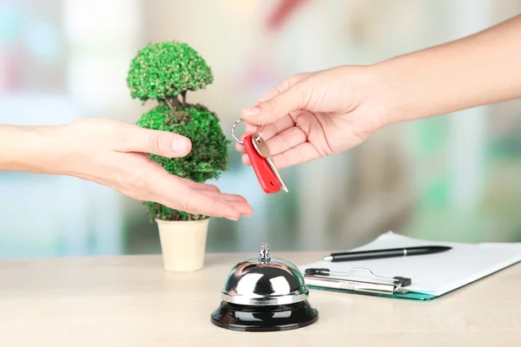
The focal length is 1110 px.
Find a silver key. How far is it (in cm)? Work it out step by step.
Location: (267, 157)
Edges: (254, 136), (286, 192)
Apparent span = √((286 - 254)² + (192 - 136)²) = 64 px
Physical span ≈ 6.1 cm
Depth = focal length × physical span / apparent span = 1110 × 6.1 / 64 = 105.8 cm
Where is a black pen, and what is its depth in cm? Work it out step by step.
Location: (385, 253)
Edges: (323, 258), (451, 248)
Apparent span = √((451 - 323)² + (258 - 248)²) = 128 px
Physical span ≈ 13.5 cm
Depth = focal length × physical span / apparent span = 1110 × 13.5 / 128 = 117.1 cm
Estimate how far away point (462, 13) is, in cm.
143.3
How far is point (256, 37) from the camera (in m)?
1.414
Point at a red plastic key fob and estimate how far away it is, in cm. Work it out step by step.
Location: (261, 168)
Edges: (244, 138), (274, 192)
Apparent span = √((274 - 244)² + (192 - 138)²) = 62 px
Physical span ≈ 5.8 cm
Depth = focal length × physical span / apparent span = 1110 × 5.8 / 62 = 103.8 cm
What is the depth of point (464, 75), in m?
1.073
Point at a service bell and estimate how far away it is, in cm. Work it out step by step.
Location: (264, 297)
Edges: (221, 298), (308, 293)
Apparent span = √((308 - 221)² + (298 - 293)²) = 87 px
Physical span ≈ 7.4 cm
Depth = focal length × physical span / apparent span = 1110 × 7.4 / 87 = 94.4 cm
